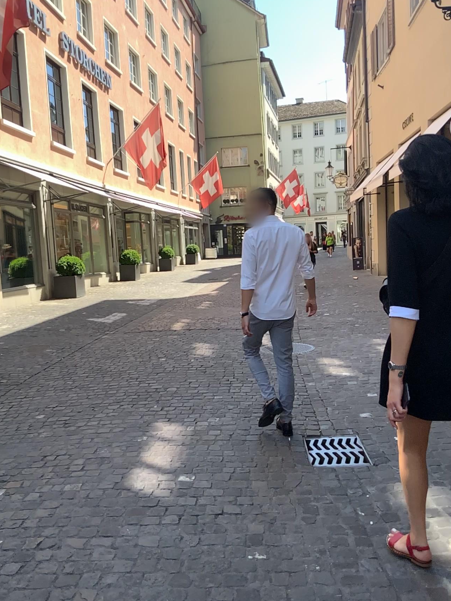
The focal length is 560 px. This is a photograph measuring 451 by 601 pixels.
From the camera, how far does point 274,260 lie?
3807mm

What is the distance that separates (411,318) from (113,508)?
1872mm

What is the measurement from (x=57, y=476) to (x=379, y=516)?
1.87 m

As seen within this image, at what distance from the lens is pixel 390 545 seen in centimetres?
248

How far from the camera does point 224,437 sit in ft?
13.1

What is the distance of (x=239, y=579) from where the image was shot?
2264 mm

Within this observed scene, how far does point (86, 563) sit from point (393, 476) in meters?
1.81

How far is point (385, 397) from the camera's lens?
6.92 ft

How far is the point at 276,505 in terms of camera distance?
2.91 metres

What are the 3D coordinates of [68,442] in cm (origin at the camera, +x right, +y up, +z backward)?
(-111, -100, -400)

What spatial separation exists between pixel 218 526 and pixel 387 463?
4.38 ft

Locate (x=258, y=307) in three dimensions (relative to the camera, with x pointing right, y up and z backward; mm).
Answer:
(224, -50, -3833)

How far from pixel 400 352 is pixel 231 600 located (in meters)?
1.14

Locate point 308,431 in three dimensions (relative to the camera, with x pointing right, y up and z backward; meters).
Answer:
(0.60, -0.95, -4.08)

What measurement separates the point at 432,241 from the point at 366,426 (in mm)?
2566

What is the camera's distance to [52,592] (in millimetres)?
2248

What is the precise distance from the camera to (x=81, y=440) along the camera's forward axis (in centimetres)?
403

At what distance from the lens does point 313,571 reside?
2306 mm
